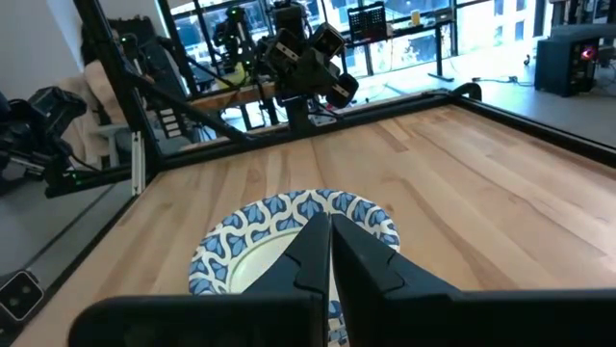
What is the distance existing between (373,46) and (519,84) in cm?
167.1

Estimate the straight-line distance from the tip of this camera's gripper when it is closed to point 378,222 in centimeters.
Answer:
21.2

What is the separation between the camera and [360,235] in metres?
0.086

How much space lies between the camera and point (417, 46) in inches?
153.17

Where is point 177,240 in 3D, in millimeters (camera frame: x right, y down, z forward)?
(-187, 96, 452)

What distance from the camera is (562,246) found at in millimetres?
296

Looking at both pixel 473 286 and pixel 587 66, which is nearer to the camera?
pixel 473 286

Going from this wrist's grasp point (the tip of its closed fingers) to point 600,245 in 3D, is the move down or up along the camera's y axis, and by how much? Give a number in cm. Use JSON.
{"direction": "down", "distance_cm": 4.8}

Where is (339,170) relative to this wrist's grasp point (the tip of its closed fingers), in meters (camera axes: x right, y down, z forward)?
(0.046, -0.025, 0.442)

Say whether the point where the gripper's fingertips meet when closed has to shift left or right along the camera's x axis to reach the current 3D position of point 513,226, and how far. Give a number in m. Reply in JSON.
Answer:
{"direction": "right", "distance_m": 0.210}

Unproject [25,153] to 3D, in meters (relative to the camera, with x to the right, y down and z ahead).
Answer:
(-0.605, -0.043, 0.667)

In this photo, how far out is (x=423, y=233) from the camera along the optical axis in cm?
35.5

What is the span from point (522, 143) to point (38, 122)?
0.938 m

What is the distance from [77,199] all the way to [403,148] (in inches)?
29.20

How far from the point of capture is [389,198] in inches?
17.22

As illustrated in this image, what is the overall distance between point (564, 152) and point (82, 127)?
178.5 cm

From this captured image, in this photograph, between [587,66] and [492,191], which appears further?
[587,66]

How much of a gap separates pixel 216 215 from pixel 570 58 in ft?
11.395

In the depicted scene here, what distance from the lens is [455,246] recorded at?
326 mm

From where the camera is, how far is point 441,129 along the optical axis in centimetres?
61.8

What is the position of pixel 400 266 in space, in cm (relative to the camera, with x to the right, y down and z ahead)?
(2.0, 2.0, 6.7)

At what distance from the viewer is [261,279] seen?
0.061 meters

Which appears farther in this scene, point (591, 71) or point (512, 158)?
point (591, 71)

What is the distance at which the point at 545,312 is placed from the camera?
36 mm

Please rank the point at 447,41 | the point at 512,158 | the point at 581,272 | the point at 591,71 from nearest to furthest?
the point at 581,272 → the point at 512,158 → the point at 591,71 → the point at 447,41

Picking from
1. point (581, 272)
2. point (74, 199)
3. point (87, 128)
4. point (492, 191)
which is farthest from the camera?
point (87, 128)

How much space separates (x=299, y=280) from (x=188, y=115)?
2.342 feet
